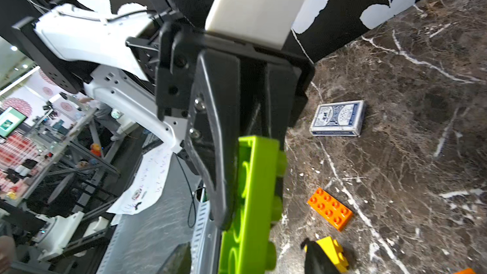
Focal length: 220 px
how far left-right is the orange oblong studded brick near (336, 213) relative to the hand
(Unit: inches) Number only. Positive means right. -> +5
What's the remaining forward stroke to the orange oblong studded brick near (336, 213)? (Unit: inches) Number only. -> 7
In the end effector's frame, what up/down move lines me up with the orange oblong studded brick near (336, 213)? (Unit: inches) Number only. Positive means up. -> -6
